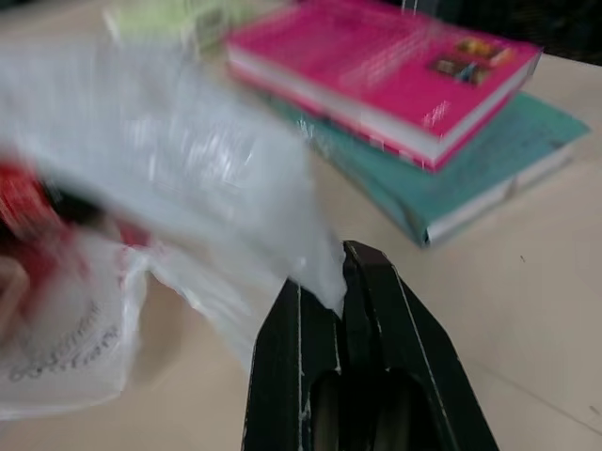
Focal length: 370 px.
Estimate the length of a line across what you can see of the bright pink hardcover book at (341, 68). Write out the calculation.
True size ≈ 23.8 cm
Edges: (230, 37), (494, 111)
Size in pixels = √((494 - 230)² + (111 - 37)²) = 274 px
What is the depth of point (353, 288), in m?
0.070
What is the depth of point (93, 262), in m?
0.211
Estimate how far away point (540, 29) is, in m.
0.890
